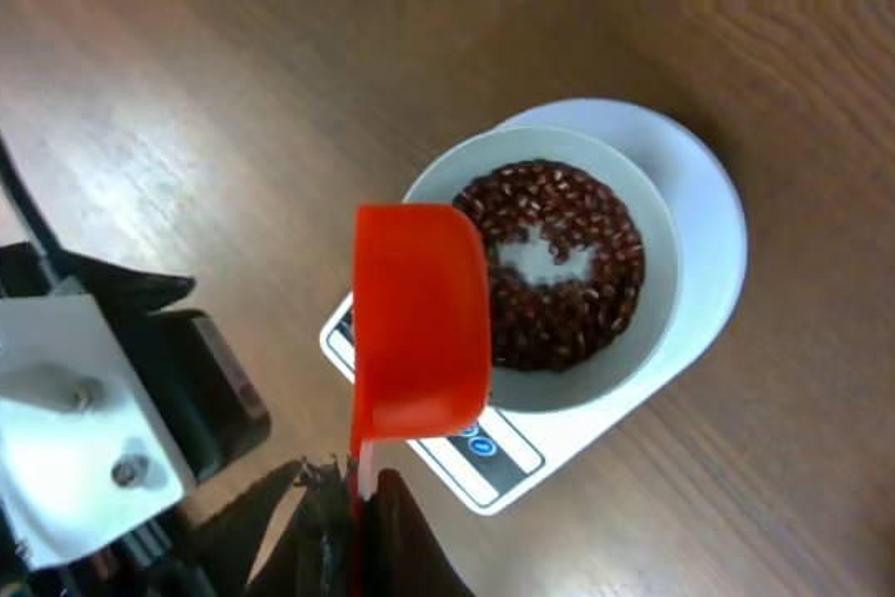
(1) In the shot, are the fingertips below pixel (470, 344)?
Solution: yes
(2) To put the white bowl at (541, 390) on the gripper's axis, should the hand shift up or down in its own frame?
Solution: down
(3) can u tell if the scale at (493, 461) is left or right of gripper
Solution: right
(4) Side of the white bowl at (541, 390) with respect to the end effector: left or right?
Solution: right
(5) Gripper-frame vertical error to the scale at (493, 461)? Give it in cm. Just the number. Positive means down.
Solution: 14.3
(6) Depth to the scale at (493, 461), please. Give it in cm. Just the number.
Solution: 30.9
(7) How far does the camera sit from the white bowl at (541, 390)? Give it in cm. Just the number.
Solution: 24.3
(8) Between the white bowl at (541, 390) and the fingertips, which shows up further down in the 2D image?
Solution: the fingertips
